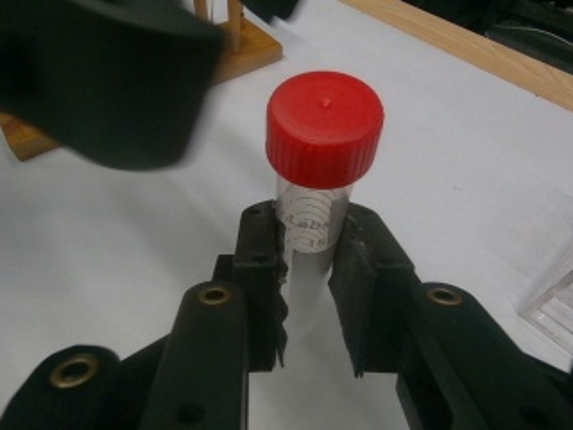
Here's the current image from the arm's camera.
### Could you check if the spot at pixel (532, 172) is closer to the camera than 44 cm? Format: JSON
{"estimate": true}

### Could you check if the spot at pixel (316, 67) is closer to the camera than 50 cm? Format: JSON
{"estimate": true}

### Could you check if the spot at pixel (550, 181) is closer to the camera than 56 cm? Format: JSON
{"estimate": true}

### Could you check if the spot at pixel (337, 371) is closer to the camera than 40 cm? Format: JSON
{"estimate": true}

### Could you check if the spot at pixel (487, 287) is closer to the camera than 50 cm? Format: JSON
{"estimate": true}

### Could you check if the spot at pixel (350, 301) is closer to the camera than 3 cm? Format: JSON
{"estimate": false}

